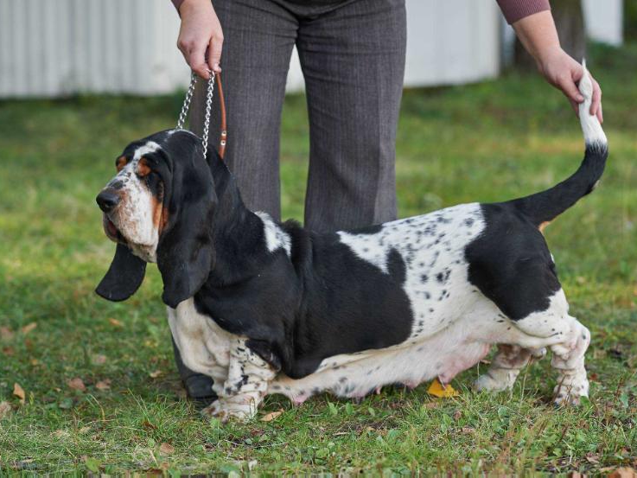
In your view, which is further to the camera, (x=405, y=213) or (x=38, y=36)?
(x=38, y=36)

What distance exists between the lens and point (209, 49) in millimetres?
7733

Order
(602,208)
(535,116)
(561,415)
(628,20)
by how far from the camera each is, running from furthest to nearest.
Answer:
(628,20)
(535,116)
(602,208)
(561,415)

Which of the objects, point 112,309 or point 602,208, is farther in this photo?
point 602,208

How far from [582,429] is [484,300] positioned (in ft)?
3.03

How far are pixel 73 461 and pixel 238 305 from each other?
3.43ft

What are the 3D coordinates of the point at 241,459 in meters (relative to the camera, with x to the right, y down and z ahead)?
(-0.27, 0.78, 7.14)

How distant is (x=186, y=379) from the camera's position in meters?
8.92

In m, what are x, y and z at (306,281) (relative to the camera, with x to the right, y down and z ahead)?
(-0.05, 0.17, 8.05)

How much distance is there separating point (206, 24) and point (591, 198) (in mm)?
10368

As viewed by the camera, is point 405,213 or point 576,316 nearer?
point 576,316

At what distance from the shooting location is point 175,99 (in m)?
26.7

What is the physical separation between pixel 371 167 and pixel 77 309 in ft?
11.0

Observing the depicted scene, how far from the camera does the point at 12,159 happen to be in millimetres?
22568

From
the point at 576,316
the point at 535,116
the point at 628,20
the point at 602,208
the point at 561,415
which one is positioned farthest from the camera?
the point at 628,20

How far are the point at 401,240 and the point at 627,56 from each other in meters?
31.1

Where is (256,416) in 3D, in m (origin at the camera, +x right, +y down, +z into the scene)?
(-0.25, 0.71, 8.16)

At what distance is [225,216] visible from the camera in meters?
7.74

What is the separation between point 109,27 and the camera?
27.9 m

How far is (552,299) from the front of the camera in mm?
7944

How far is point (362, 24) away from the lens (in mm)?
8774

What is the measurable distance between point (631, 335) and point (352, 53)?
244 cm

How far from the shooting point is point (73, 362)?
10098 mm
